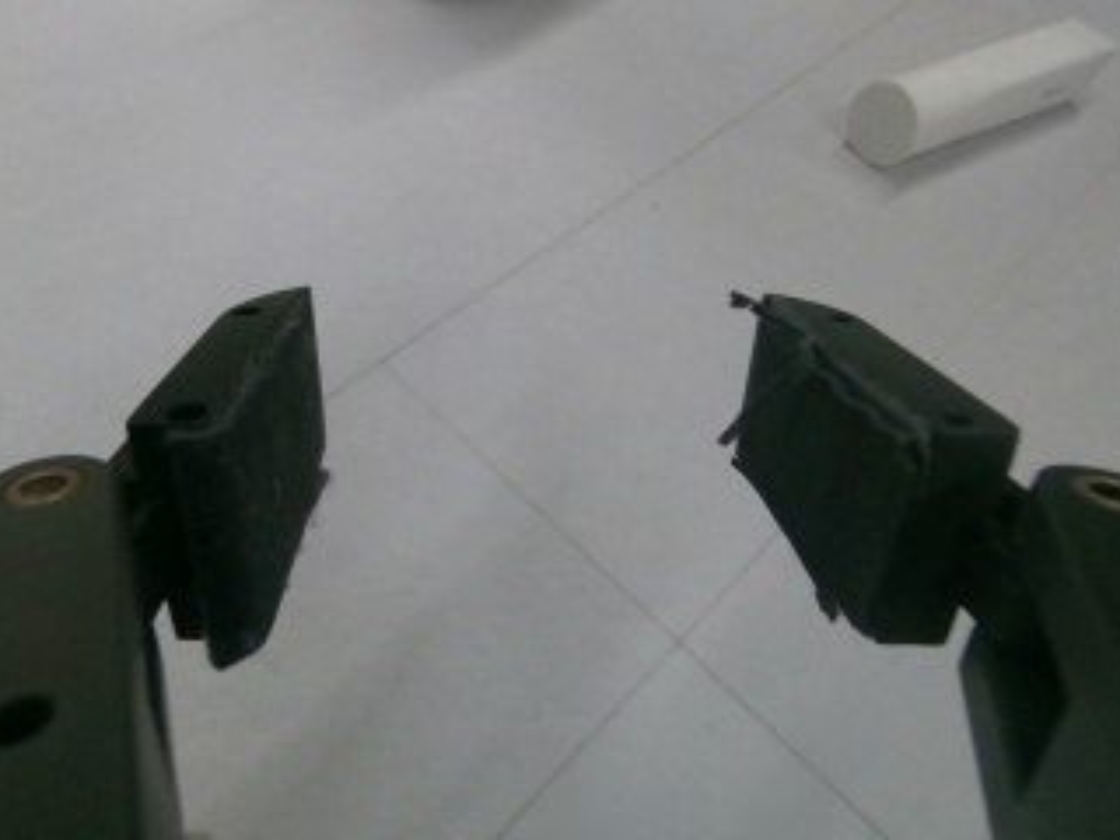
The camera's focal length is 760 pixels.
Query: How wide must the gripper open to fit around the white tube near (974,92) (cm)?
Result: 2.3 cm.
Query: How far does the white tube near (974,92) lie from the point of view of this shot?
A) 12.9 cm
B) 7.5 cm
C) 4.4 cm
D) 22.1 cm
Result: D
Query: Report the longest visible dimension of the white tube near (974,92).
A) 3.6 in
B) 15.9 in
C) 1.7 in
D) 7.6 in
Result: A
